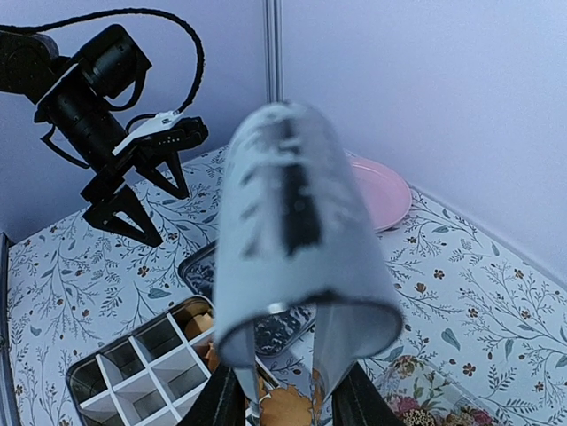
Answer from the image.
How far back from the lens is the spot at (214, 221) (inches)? 18.4 inches
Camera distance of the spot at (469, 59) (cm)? 35.2 centimetres
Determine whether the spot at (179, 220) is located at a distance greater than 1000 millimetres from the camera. no
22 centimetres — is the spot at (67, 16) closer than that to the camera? no
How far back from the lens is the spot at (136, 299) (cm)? 35.3 centimetres
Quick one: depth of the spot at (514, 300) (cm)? 32.6 centimetres
